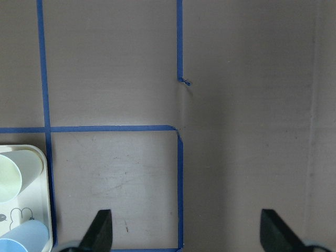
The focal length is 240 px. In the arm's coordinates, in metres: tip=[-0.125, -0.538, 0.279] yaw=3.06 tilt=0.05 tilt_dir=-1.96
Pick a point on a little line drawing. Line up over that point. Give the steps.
Little line drawing: at (18, 215)
Where the gripper would land: (175, 147)
Offset right in the image ≈ -0.302 m
Offset up in the image ≈ -0.124 m
Image right, in the arm's axes = (cos(yaw), sin(yaw)) = (cos(3.06), sin(3.06)) = (-0.997, 0.082)
Image up, in the arm's axes = (-sin(yaw), cos(yaw)) = (-0.082, -0.997)
Move = offset right * image right + offset up * image up = -0.302 * (-0.997, 0.082) + (-0.124) * (-0.082, -0.997) = (0.311, 0.099) m
Target = tip + move = (-0.125, -0.538) + (0.311, 0.099) = (0.186, -0.439) m
Length of the move = sqrt(0.311^2 + 0.099^2) = 0.326 m
Lined up already (within 0.02 m)? 0.326 >= 0.02, so no
